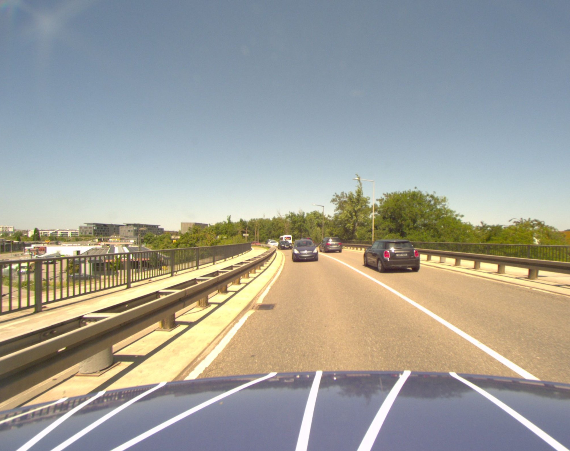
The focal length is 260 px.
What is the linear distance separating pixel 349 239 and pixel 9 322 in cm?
3880

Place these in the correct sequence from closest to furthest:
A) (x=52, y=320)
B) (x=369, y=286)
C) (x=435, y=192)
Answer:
(x=52, y=320) < (x=369, y=286) < (x=435, y=192)

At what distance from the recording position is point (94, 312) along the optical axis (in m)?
5.90

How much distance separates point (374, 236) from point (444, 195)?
11350mm

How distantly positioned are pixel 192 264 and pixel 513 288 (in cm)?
1188

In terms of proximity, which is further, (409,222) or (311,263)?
(409,222)

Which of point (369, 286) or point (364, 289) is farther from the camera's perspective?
point (369, 286)

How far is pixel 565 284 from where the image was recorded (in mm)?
6755

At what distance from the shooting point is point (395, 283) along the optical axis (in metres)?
8.49

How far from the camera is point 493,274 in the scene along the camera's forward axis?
8.79 metres

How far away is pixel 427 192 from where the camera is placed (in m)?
32.9

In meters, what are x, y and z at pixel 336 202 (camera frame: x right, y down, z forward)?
(10.23, -4.35, 49.25)

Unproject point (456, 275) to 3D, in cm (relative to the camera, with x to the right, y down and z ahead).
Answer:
(681, 197, 935)

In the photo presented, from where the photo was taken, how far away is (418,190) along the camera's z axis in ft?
106

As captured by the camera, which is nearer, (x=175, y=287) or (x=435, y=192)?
(x=175, y=287)

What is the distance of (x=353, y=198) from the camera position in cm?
3937

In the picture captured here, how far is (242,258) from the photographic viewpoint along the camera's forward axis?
19845mm

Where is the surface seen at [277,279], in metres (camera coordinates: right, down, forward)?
(-0.23, 2.22, 10.76)

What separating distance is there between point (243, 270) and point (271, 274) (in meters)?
4.25

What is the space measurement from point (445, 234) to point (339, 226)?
62.7 ft

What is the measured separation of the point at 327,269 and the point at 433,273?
196 inches

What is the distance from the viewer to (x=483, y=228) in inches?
1421

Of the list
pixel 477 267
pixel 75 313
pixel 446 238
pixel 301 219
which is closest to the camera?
pixel 75 313
